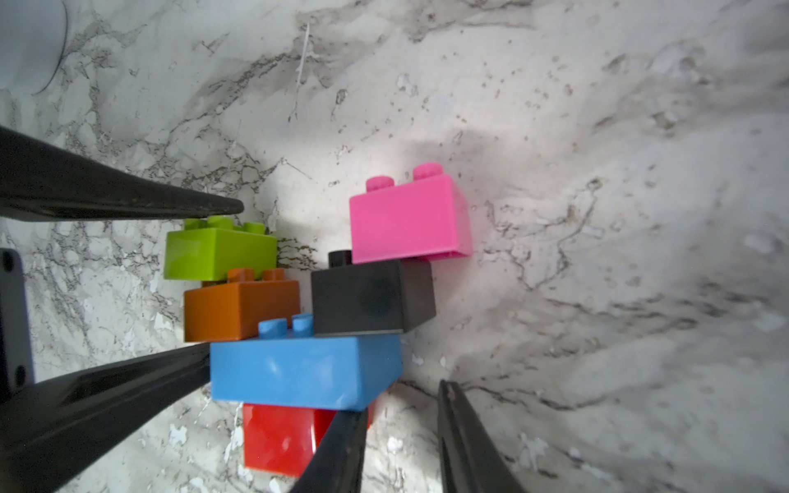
**Question:** In the wrist camera image, does the gripper need to move up or down to point straight at the orange brick at (226, 310)?
A) down
B) up
**Answer:** B) up

**Question:** How far do the fingertips need to slide left or right to match up with the lime-green brick at (215, 247)?
A) right 7.1 cm
B) left 7.1 cm
**Answer:** B) left 7.1 cm

**Question:** quick check: the orange brick at (226, 310) left or right of the tool tip
A) left
B) right
**Answer:** A) left

